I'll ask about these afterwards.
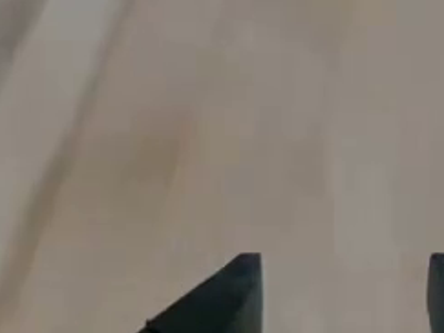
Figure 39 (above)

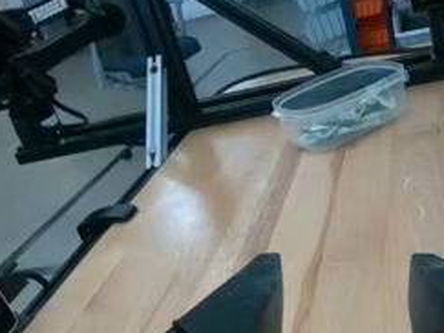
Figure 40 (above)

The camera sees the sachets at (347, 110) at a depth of 60 cm.
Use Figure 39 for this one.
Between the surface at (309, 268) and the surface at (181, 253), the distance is 5 cm.
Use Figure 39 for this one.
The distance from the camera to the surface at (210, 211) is 24 cm.
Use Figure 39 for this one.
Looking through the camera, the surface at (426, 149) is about 26 cm away.
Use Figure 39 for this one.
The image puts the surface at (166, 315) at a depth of 8 cm.
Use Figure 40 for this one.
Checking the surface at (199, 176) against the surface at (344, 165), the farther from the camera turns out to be the surface at (199, 176).
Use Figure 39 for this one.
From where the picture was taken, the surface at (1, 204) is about 25 cm away.
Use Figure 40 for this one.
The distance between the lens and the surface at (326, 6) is 266 cm.
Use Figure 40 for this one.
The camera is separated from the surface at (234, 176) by 62 cm.
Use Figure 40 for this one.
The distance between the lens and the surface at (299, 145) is 64 cm.
